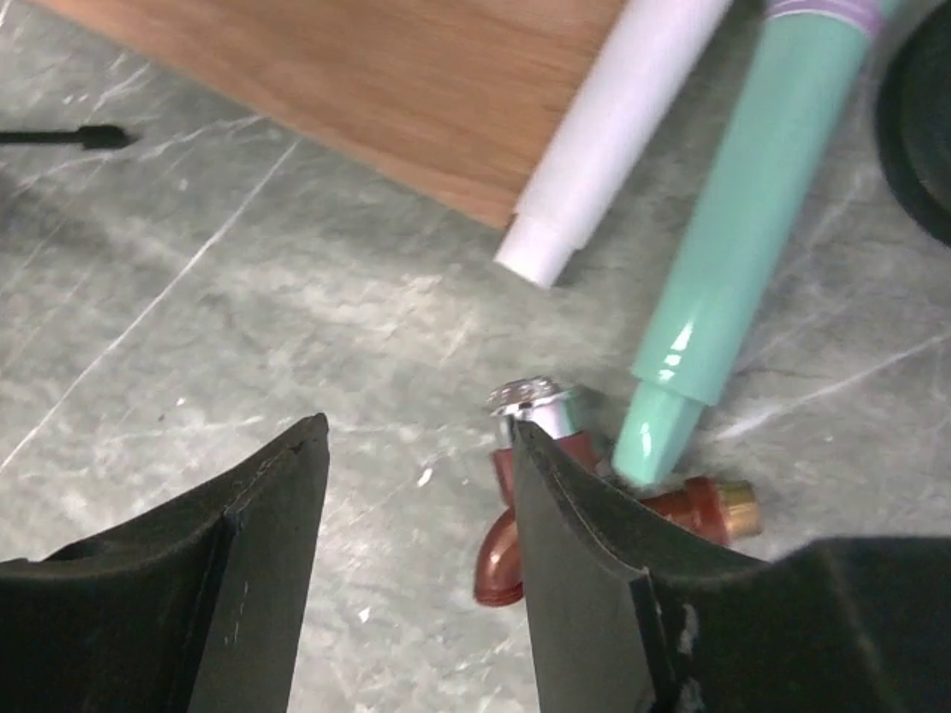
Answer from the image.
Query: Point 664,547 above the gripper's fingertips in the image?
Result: no
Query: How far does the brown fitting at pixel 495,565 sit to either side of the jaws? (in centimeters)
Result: right: 2.6 cm
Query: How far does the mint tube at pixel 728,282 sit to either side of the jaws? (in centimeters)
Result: right: 10.4 cm
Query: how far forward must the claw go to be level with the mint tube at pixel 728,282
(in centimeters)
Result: 7.8 cm
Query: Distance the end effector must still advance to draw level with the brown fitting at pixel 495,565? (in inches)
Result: 0.6 in
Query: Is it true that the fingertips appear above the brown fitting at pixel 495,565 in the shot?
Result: yes
